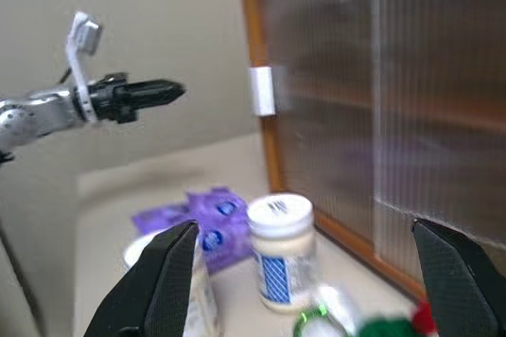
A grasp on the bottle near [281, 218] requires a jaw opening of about 51 mm.
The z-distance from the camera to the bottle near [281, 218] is 296 mm.
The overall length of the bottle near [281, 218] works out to 102 mm.
